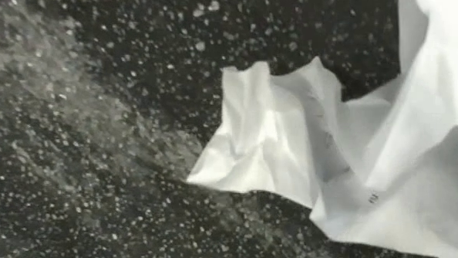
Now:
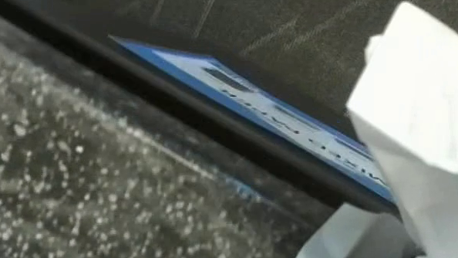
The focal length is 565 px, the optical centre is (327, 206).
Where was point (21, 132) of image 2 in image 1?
out of view
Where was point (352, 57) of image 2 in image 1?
out of view
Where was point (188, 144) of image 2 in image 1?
out of view
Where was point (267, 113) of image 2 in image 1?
out of view
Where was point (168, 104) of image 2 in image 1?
out of view
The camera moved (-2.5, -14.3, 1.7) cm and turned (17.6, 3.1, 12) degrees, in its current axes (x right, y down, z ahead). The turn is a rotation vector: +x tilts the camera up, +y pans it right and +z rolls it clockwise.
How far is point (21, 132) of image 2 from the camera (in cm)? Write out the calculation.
Match in image 1: out of view, so can't triangulate
Depth ≈ 17.9 cm
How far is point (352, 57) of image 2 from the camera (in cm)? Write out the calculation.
Match in image 1: out of view, so can't triangulate
Depth ≈ 100.9 cm
